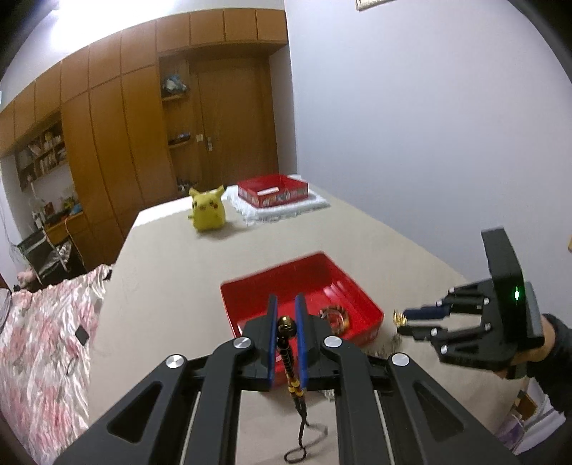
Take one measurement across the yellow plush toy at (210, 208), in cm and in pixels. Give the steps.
Actual size ≈ 11.2 cm
Edge pixels: (192, 208), (224, 208)
Size in pixels = 224 - 192 = 32 px
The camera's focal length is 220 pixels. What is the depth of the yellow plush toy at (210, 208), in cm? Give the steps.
Distance from the camera = focal length · actual size / size in pixels = 220 · 11.2 / 32 = 77.0 cm
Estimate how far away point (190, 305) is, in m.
0.473
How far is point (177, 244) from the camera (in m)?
0.713
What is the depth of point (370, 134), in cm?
128.1
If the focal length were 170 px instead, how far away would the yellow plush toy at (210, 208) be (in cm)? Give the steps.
Distance from the camera = focal length · actual size / size in pixels = 170 · 11.2 / 32 = 59.5 cm
